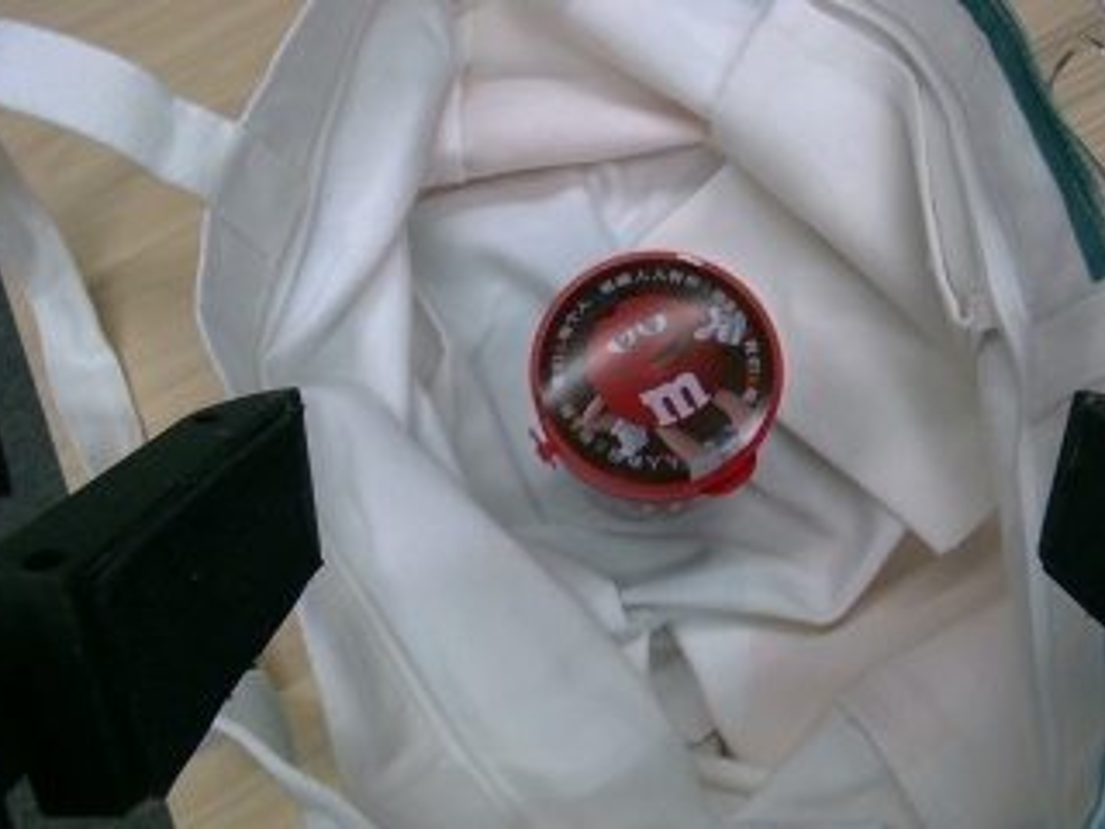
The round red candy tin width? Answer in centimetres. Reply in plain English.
The estimated width of the round red candy tin is 6 centimetres.

